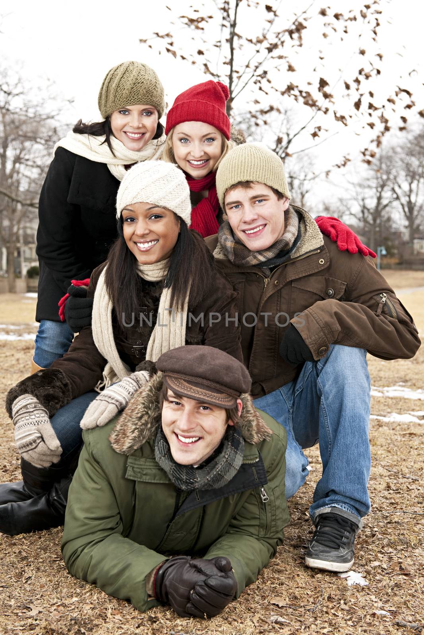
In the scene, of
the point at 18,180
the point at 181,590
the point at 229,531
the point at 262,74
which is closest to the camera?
the point at 181,590

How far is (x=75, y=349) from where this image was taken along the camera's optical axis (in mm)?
3158

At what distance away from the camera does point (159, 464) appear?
2457 millimetres

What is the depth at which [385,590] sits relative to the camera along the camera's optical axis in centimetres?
254

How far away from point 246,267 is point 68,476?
139cm

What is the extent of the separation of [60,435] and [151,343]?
2.01 feet

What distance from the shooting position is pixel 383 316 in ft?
10.1

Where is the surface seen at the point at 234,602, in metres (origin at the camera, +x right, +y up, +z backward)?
(0.09, -1.10, -2.40)

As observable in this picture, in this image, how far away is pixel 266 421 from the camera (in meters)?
2.80

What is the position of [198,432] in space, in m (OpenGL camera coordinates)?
(-0.05, -0.44, -2.39)

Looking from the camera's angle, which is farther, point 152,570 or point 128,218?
point 128,218

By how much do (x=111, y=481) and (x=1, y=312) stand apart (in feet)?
55.6

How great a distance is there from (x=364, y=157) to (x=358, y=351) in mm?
5199

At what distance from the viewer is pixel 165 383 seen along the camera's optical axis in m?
2.46

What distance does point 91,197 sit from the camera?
12.1ft

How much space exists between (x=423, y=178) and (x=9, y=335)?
1975 inches

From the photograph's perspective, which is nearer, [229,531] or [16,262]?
[229,531]

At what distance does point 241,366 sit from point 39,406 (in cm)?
94

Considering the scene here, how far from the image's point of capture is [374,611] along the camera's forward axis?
2.38 metres

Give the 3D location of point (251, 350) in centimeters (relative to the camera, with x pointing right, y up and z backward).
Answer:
(21, -17, -327)

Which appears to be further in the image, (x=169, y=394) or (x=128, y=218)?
(x=128, y=218)

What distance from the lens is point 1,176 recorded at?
29969 millimetres

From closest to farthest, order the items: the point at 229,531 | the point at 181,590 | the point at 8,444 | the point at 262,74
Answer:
the point at 181,590
the point at 229,531
the point at 8,444
the point at 262,74
